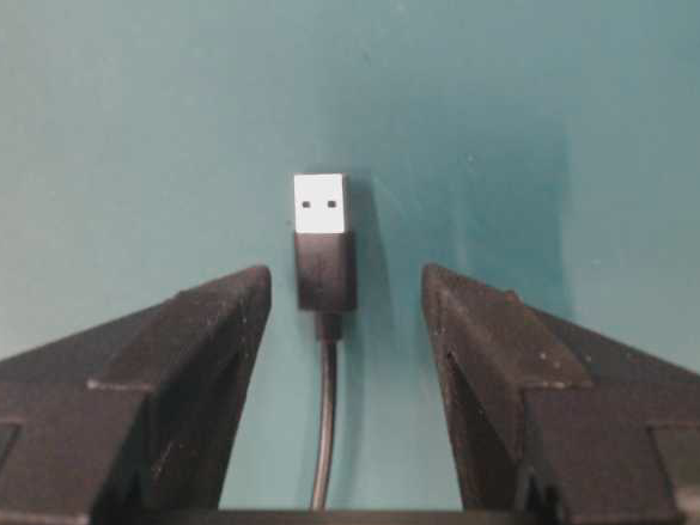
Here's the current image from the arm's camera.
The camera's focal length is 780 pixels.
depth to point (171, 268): 197 millimetres
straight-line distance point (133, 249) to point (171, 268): 11 millimetres
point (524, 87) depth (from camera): 181 millimetres
